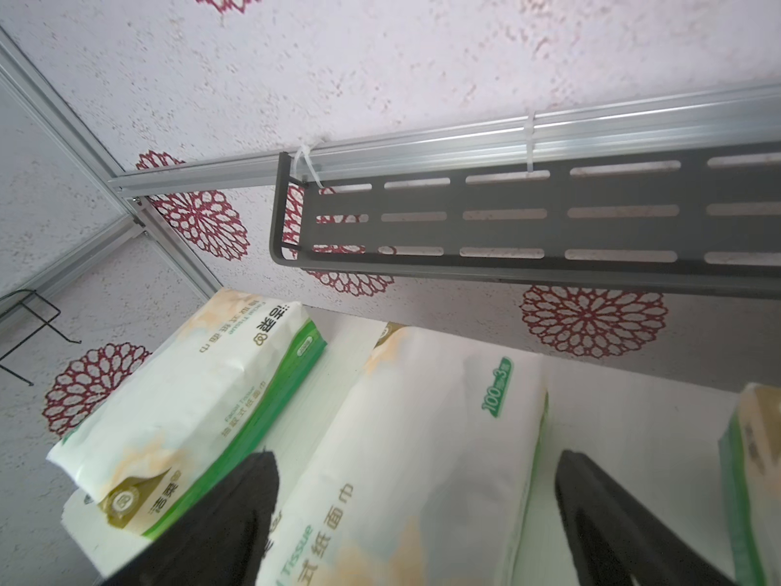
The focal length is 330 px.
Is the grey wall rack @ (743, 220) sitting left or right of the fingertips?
Right!

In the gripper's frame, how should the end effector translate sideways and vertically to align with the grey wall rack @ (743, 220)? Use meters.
You'd move 0.223m right and 0.026m up.

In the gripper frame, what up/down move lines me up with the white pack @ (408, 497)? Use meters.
Move the gripper 0.029m down.

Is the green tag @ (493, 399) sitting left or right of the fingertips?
Right!

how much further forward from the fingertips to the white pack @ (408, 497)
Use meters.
Something like 0.012m.

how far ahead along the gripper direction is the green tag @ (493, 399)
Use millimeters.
Around 41mm to go.

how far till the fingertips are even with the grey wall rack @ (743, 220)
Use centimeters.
15.8cm in the pointing direction.

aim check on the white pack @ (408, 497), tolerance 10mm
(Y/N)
N.

